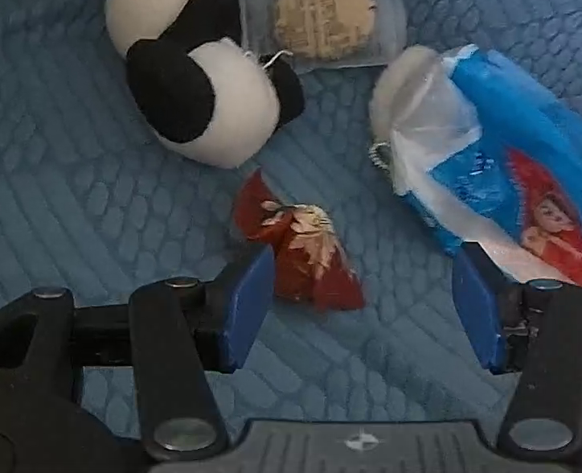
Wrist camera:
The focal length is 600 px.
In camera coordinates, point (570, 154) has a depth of 24 cm.
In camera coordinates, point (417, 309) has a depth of 26 cm.
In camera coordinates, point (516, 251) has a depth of 28 cm.
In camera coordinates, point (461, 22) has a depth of 30 cm.
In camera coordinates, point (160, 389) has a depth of 8 cm.
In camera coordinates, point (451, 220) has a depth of 26 cm.
